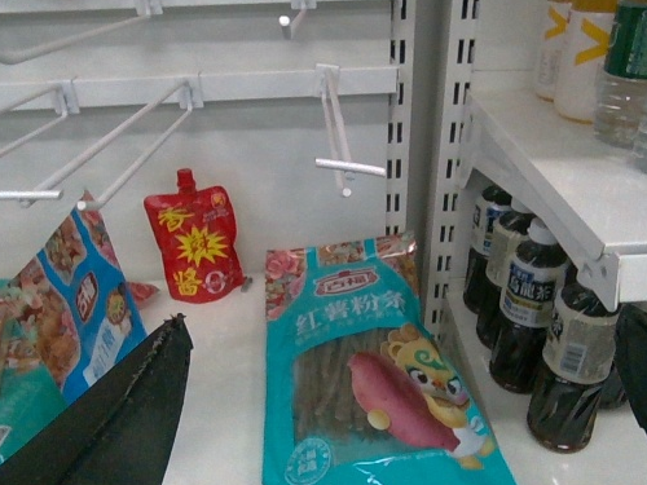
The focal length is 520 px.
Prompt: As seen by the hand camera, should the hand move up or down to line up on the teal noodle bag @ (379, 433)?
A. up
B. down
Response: B

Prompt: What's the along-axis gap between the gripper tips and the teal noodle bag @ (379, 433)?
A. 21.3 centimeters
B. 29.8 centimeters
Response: A

